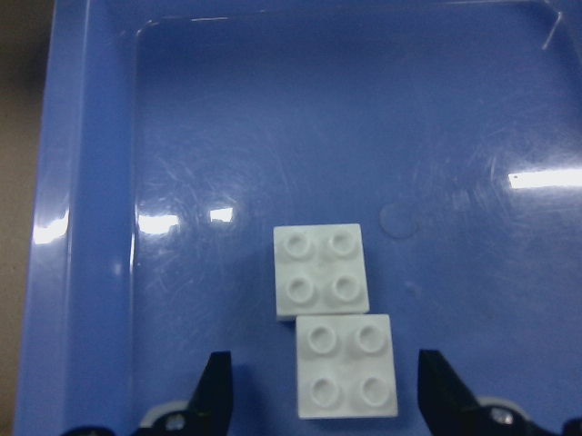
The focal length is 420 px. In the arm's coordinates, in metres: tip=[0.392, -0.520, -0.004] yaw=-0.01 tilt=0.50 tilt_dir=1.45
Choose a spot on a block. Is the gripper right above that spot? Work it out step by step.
Block: at (346, 381)
Going straight down, the gripper lands at: (323, 370)
Error right in the image ≈ 0.005 m
Error up in the image ≈ -0.005 m
Image right, in the arm's axes = (cos(yaw), sin(yaw)) = (cos(-0.01), sin(-0.01)) = (1.000, -0.010)
Image up, in the arm's axes = (-sin(yaw), cos(yaw)) = (0.010, 1.000)
Move = error right × image right + error up × image up = 0.005 × (1.000, -0.010) + (-0.005) × (0.010, 1.000) = (0.005, -0.005) m
New position = tip + move = (0.392, -0.520) + (0.005, -0.005) = (0.397, -0.525) m
Distance to move = √(0.005² + (-0.005)²) = 0.007 m
Lined up (within 0.02 m)? 0.007 < 0.02, so yes
